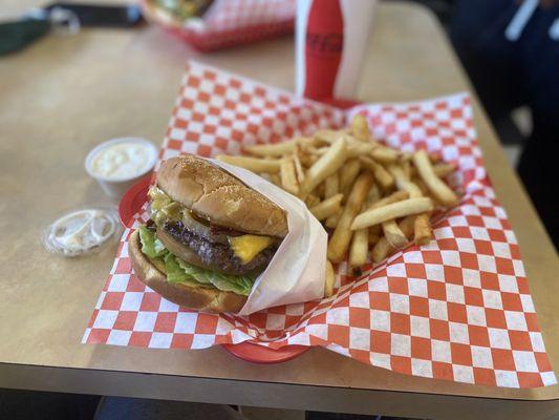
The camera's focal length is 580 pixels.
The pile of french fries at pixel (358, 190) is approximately 8 inches in width.
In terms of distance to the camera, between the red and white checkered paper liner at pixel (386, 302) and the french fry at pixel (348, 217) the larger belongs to the french fry.
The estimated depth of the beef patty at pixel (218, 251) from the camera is 16 inches.
